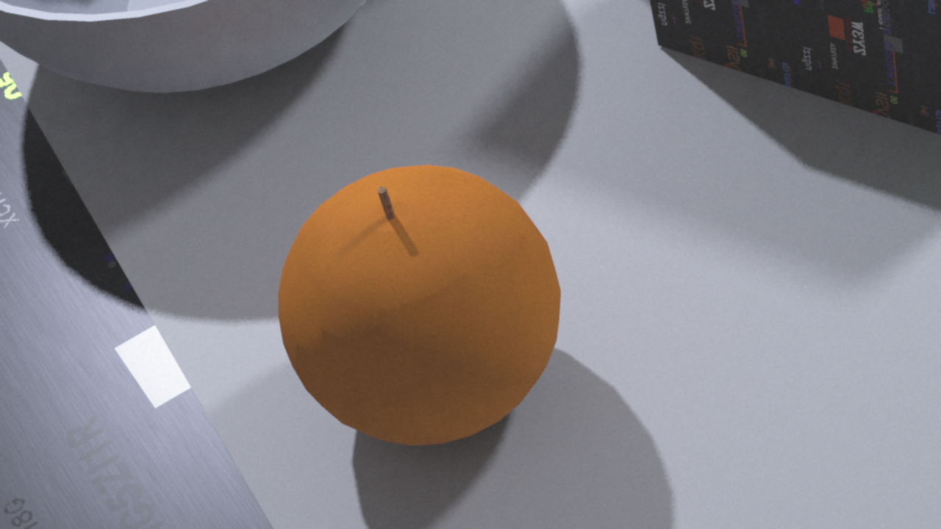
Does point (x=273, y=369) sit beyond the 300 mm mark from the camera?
yes
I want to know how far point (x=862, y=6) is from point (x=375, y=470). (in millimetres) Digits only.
194
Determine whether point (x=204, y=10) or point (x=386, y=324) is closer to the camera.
point (x=386, y=324)
